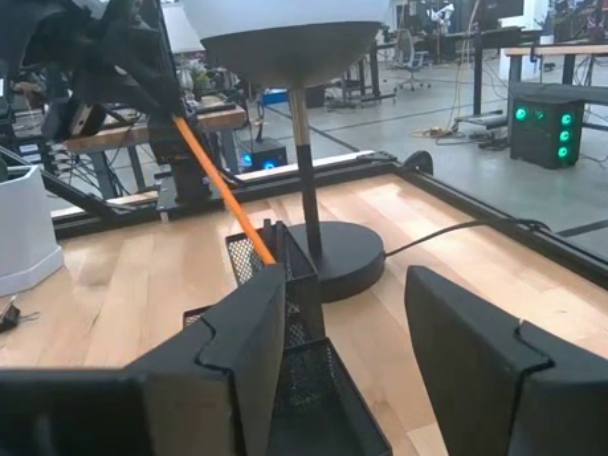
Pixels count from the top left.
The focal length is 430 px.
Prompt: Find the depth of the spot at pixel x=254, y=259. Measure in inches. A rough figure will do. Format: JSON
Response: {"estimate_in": 14}

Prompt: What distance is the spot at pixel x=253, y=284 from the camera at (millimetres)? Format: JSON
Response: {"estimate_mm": 93}

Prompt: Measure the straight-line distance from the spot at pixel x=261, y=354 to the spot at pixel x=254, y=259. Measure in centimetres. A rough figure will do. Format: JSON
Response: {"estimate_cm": 29}

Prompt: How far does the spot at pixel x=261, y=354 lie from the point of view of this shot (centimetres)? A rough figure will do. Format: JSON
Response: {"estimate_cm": 8}

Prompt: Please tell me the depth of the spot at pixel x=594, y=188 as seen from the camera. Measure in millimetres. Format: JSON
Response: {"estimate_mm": 2740}

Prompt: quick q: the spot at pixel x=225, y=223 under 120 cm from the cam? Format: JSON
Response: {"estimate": true}

